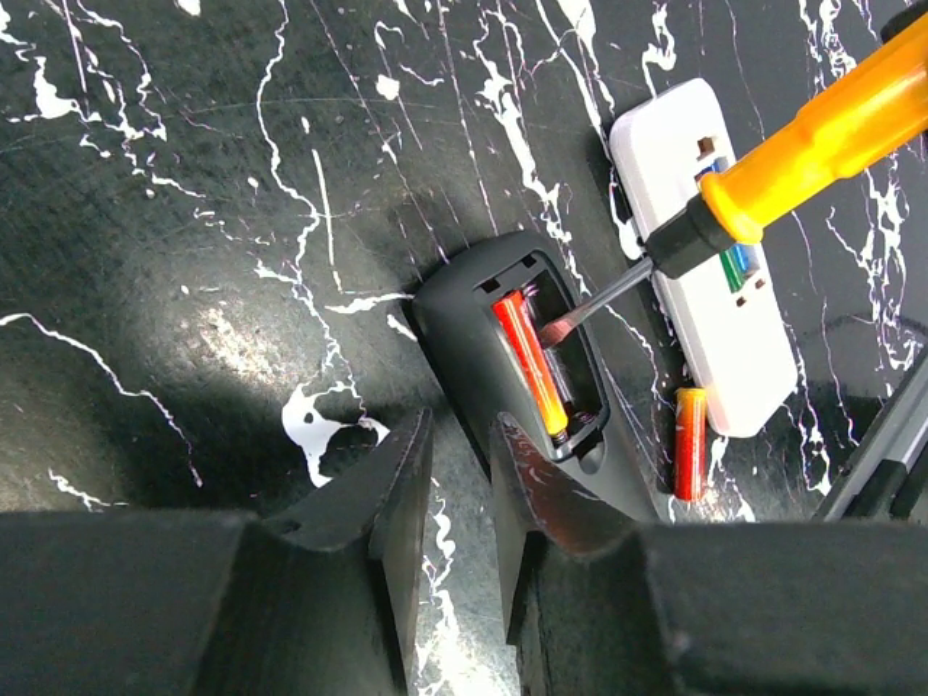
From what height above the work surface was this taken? 0.141 m
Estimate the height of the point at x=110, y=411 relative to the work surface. 0.000 m
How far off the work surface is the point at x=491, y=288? 0.016 m
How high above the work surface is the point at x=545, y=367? 0.018 m
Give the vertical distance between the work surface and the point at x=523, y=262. 0.016 m
